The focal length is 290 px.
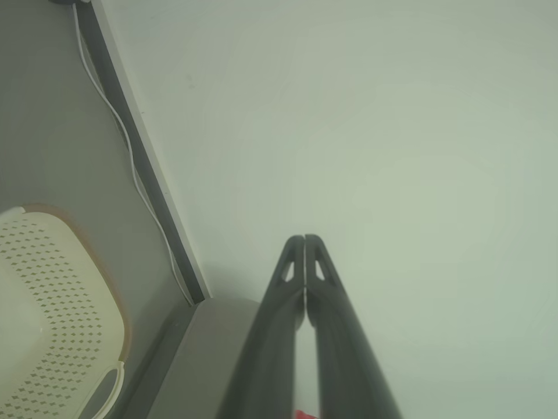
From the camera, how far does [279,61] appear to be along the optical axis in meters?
0.63

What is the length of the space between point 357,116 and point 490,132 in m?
0.31

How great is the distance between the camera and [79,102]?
25.38 inches

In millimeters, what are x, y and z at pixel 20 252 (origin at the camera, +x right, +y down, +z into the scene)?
(-388, 65, 447)

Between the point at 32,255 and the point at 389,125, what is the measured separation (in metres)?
0.71

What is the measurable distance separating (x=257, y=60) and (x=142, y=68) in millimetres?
272

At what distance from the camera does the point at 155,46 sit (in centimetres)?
66.2

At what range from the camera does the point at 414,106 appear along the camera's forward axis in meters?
0.62

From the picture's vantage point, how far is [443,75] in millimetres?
578

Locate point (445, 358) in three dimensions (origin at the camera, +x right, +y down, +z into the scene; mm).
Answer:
(617, 553, 959)

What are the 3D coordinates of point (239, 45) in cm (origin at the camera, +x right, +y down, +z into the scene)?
(-8.3, -35.0, 62.8)

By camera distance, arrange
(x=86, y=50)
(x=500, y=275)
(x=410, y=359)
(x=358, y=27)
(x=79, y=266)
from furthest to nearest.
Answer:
(x=410, y=359) > (x=500, y=275) > (x=86, y=50) > (x=358, y=27) > (x=79, y=266)

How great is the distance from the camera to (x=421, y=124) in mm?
633

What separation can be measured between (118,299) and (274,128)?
47.8 centimetres

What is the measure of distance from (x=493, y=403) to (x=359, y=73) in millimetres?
1389

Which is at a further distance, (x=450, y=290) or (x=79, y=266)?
(x=450, y=290)

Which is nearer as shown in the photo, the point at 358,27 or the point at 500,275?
the point at 358,27

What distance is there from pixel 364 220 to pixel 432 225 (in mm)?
189

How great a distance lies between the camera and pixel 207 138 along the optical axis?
2.444ft

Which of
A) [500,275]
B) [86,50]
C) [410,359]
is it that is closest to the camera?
[86,50]

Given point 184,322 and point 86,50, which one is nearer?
point 86,50

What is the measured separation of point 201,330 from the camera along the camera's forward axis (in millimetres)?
746

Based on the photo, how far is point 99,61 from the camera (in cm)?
68.7
